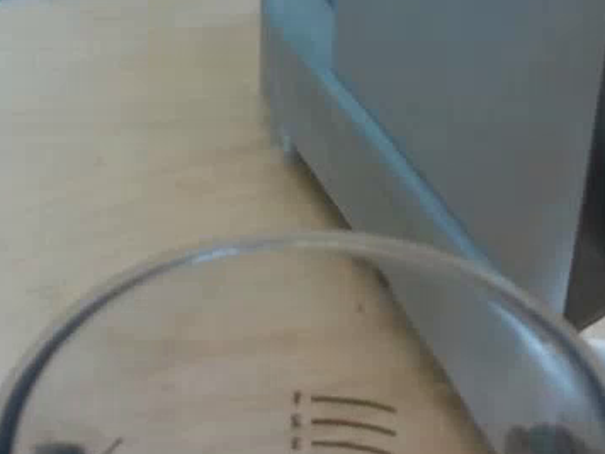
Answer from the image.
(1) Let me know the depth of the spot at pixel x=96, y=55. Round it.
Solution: 16 in
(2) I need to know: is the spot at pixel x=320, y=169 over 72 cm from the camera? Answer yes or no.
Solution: no
